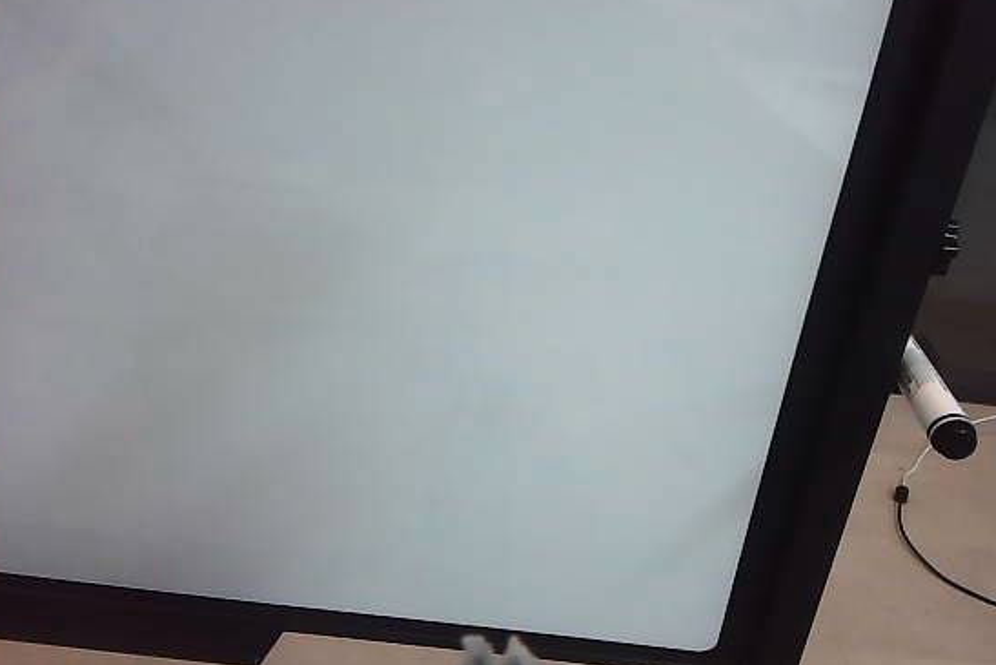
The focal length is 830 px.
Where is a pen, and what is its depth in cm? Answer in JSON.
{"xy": [931, 403], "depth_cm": 30.8}
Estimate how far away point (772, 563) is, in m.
0.388
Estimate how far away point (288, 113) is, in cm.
30.8
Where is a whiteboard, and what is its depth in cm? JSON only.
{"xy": [399, 245], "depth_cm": 32.9}
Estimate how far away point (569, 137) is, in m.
0.306
